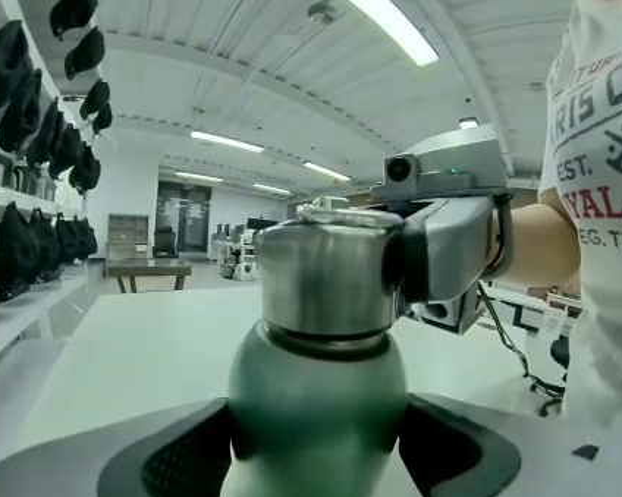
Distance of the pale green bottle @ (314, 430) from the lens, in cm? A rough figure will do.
About 6 centimetres

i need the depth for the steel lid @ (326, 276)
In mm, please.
About 68 millimetres

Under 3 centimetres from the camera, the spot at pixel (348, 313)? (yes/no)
No

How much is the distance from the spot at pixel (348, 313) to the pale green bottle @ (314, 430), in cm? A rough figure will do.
About 5 centimetres

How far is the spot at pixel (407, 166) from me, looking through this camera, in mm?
About 149 millimetres

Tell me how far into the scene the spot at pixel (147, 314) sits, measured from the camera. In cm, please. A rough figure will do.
About 31 centimetres

